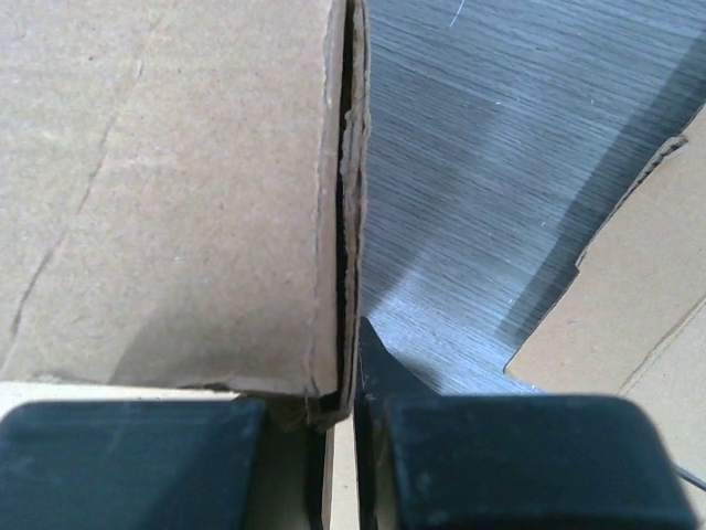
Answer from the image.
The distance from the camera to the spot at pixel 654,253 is 17.6 cm.
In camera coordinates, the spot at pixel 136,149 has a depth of 8.3 cm.
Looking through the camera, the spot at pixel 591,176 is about 19.3 cm away.
